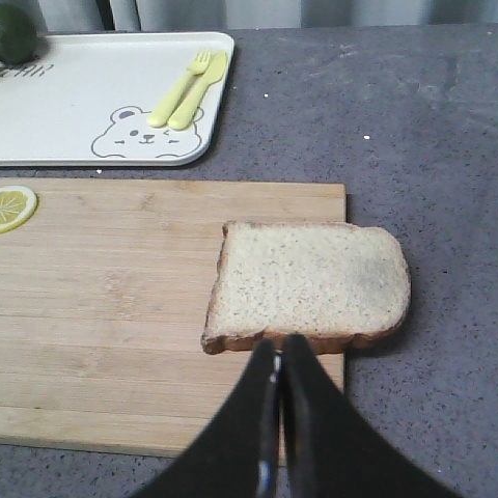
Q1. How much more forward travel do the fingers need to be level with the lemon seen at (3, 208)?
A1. 32.7 cm

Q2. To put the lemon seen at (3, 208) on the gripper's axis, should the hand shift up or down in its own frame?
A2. down

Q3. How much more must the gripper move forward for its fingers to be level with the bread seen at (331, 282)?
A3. 22.5 cm

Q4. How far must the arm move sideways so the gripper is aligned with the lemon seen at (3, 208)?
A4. left by 24.1 cm

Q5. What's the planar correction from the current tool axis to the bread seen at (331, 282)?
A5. right by 3.4 cm, down by 8.4 cm

